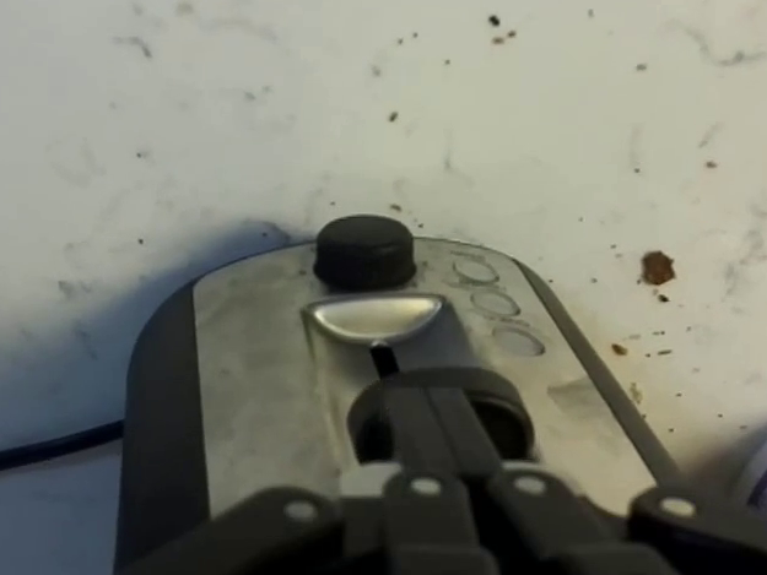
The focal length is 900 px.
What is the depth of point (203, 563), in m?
0.110
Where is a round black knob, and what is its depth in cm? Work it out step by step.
Location: (365, 261)
Opposite edges: (317, 253), (412, 253)
Size in the image = 412 - 317 = 95 px
Physical size ~ 2.9 cm
Distance = focal length * physical size / size in the image = 900 * 2.9 / 95 = 27.5 cm
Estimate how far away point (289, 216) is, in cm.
29.9
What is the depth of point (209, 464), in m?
0.213
